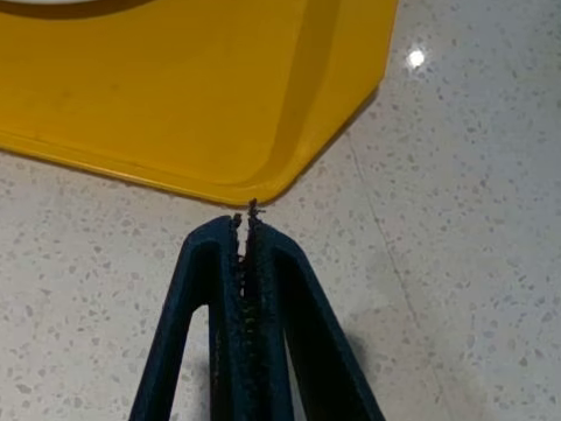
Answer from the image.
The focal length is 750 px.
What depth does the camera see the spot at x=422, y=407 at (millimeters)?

around 321 mm

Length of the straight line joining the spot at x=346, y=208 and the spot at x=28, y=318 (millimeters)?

around 147 mm

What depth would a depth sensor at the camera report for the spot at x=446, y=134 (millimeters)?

around 364 mm

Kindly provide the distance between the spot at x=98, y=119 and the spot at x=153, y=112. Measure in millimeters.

around 24 mm

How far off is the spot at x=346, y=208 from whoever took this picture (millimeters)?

around 345 mm

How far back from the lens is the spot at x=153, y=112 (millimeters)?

around 336 mm

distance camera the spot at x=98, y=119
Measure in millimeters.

around 331 mm

